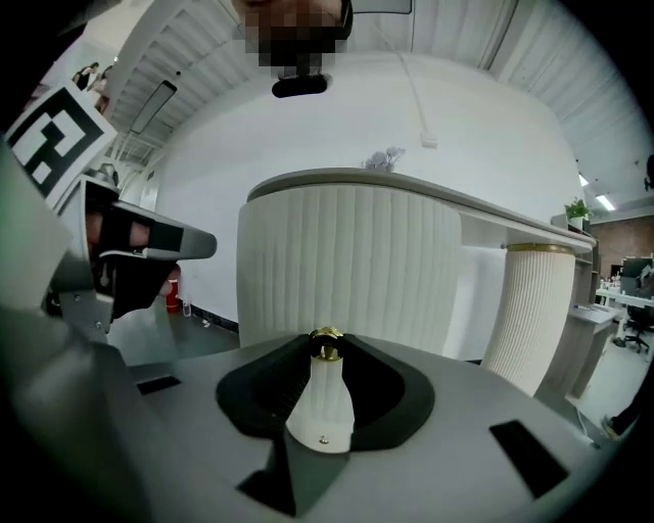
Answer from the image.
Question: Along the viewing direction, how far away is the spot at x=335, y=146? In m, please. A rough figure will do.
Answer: 0.80m

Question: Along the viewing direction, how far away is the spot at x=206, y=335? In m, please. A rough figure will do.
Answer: 0.90m

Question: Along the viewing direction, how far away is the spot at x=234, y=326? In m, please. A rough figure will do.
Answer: 0.99m

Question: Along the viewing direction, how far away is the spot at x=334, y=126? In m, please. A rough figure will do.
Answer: 0.80m

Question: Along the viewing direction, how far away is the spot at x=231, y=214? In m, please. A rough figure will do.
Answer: 0.98m

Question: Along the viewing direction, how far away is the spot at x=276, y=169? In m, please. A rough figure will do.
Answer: 0.89m

